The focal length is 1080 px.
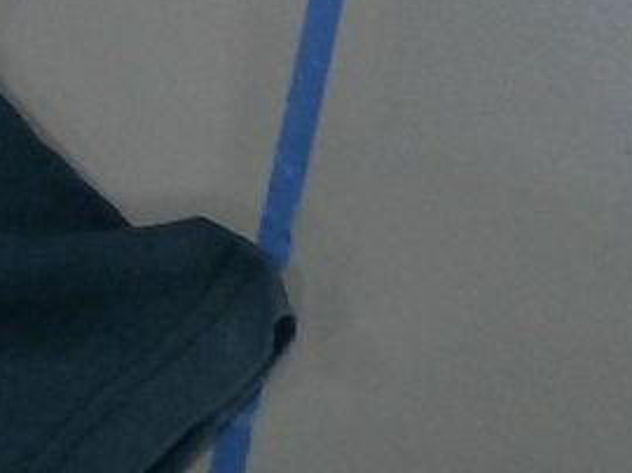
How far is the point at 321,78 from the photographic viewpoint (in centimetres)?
30.2

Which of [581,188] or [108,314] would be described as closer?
[581,188]

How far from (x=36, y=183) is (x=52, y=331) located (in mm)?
42

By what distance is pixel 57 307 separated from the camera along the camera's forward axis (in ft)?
1.01

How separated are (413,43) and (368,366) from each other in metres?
0.09

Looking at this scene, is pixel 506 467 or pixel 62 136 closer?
pixel 506 467

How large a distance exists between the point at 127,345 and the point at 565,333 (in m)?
0.12

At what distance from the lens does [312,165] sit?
30.0cm

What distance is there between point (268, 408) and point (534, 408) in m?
0.07

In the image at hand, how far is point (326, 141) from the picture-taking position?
11.79 inches

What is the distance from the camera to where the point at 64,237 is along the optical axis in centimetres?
30.7

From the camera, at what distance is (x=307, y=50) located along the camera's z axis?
0.30 meters

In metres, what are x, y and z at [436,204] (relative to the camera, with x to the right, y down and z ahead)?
(0.032, -0.009, 0.290)

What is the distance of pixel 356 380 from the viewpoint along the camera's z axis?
29.0 cm

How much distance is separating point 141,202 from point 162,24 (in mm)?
51

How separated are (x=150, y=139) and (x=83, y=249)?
0.04m

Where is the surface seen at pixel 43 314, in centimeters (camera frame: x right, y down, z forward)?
(-7.4, 2.2, 30.8)

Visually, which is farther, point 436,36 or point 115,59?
point 115,59

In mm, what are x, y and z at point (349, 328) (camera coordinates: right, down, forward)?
(9, 25, 292)

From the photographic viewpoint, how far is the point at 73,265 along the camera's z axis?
0.998ft

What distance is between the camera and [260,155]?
304mm
